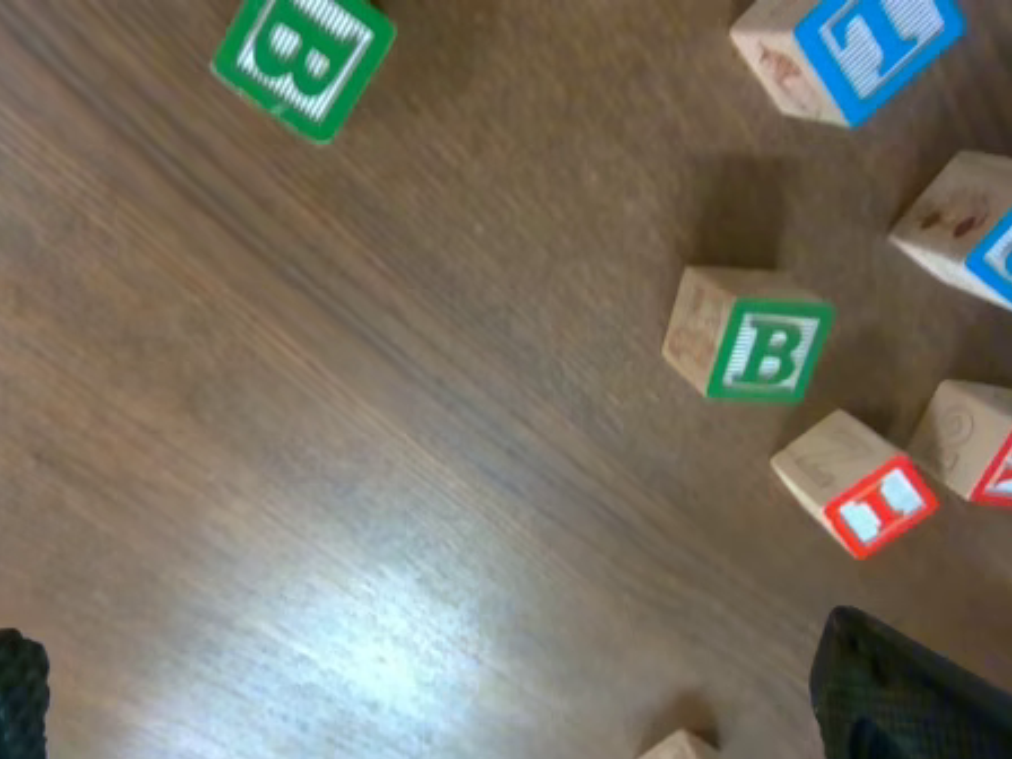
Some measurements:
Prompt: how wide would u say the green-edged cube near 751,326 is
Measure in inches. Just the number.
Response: 1.6

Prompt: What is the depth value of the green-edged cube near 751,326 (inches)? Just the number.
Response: 7.7

